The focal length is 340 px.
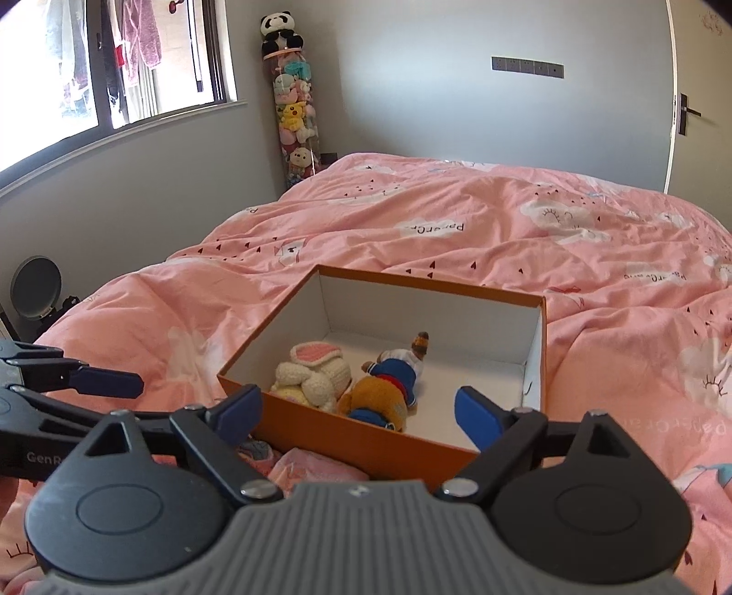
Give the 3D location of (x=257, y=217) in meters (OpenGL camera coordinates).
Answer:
(-0.277, 0.233, -0.854)

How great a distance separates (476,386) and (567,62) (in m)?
2.047

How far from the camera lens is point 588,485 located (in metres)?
0.049

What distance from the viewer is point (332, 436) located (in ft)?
0.914

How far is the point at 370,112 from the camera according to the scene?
200.4cm

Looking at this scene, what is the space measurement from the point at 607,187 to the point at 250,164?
193.1 cm

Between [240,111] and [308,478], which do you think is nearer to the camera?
[308,478]

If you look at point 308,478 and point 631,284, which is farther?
point 631,284

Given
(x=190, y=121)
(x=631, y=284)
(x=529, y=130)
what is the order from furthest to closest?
1. (x=529, y=130)
2. (x=190, y=121)
3. (x=631, y=284)

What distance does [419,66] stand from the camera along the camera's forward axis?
5.598 ft

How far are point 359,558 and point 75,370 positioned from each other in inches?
8.23

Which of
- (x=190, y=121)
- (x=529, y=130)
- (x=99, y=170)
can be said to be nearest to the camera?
(x=99, y=170)

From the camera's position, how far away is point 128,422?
0.070m

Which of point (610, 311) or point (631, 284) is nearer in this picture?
point (610, 311)

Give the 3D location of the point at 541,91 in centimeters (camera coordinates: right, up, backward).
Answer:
(104.9, 125.5, -150.4)

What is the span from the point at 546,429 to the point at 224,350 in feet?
1.383

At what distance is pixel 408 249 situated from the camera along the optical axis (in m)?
0.679

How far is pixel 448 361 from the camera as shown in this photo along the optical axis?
0.445 m

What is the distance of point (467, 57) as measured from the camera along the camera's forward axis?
61.65 inches

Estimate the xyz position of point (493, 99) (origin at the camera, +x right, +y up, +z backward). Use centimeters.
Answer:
(78.2, 123.2, -165.9)

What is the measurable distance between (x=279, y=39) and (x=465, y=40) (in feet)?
3.851

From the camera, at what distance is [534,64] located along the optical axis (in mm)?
1425

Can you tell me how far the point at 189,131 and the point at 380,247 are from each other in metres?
1.449
